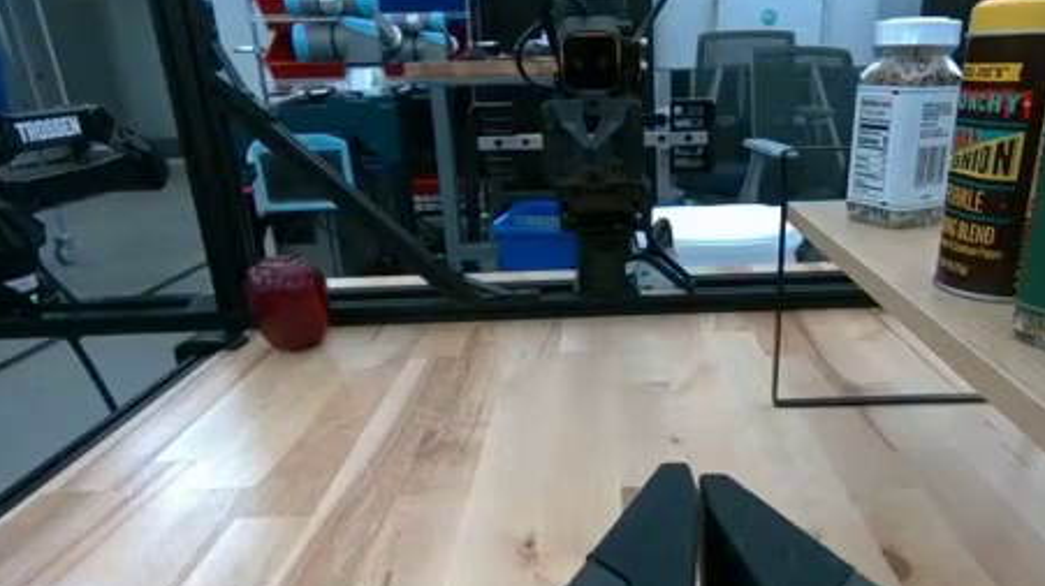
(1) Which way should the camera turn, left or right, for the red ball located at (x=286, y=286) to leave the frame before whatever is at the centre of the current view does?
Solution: right
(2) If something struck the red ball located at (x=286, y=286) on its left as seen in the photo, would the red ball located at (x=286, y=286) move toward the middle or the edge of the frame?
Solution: the middle
